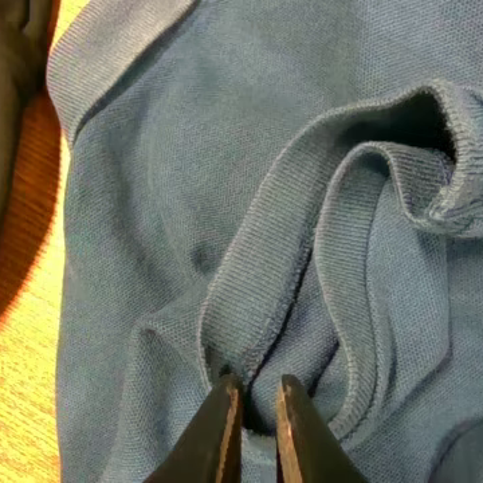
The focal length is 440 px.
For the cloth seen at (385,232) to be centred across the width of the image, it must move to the left.
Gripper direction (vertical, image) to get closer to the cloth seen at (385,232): up.
